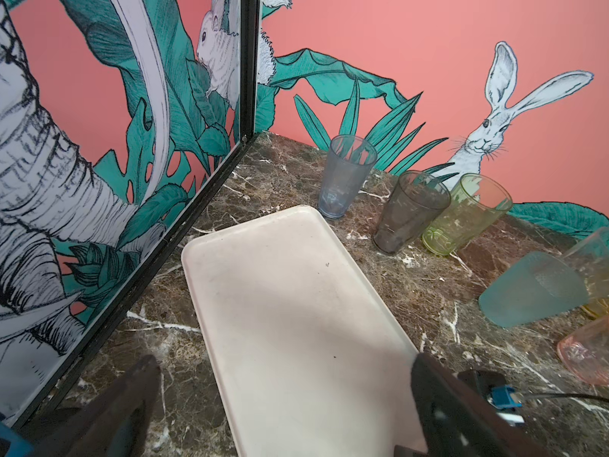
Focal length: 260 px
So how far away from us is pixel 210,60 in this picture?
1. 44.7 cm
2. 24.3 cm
1
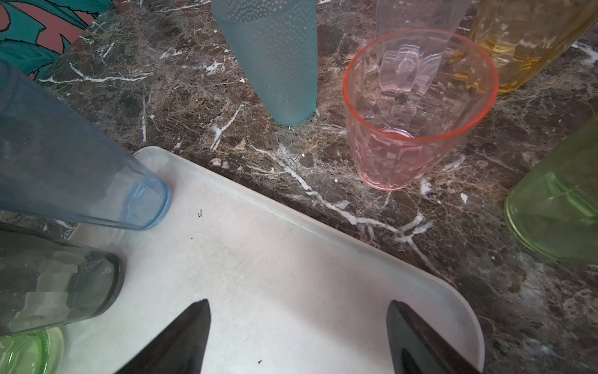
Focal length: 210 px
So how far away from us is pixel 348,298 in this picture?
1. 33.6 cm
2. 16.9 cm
2
